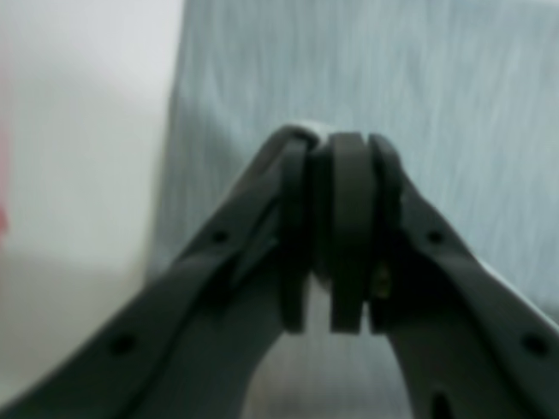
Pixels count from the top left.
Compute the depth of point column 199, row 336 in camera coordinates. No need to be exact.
The camera is 0.07 m from point column 199, row 336.
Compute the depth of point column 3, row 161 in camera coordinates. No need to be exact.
The camera is 0.26 m from point column 3, row 161.
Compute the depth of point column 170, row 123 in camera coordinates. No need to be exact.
The camera is 0.27 m from point column 170, row 123.
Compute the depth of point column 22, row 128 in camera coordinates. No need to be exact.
The camera is 0.26 m from point column 22, row 128.
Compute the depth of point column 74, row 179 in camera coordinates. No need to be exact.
The camera is 0.26 m from point column 74, row 179.
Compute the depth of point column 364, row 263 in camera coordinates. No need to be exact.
The camera is 0.09 m from point column 364, row 263.
